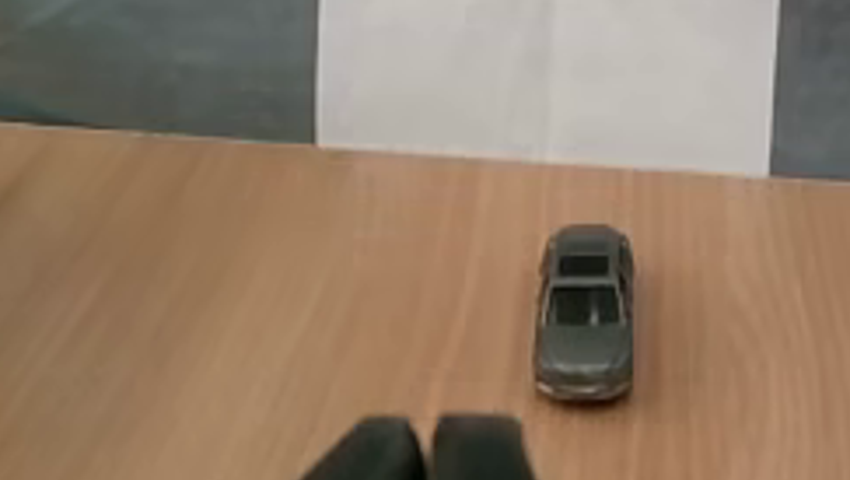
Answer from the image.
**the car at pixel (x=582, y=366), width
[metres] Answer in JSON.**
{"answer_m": 0.024}

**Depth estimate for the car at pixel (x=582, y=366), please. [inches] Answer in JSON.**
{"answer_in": 13.8}

